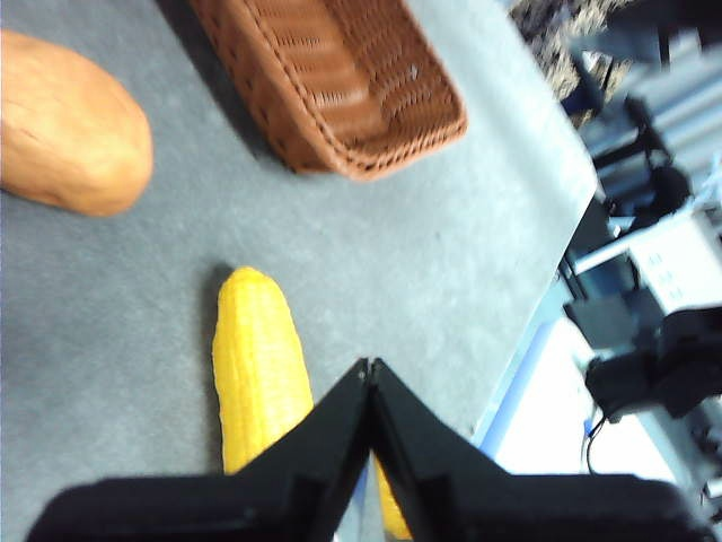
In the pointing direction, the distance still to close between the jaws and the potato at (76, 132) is 8.6cm.
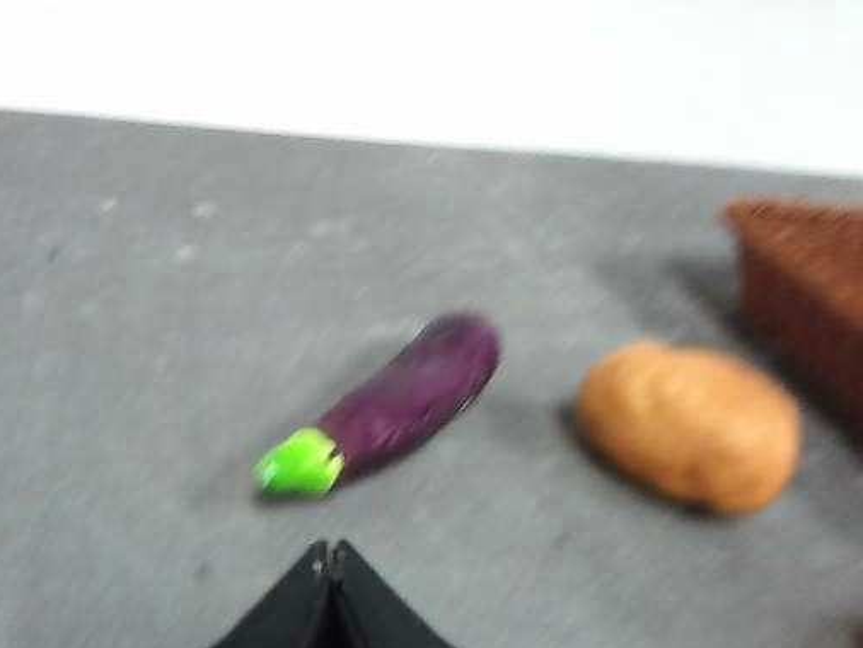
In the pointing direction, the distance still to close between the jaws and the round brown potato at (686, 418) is 18.1cm.
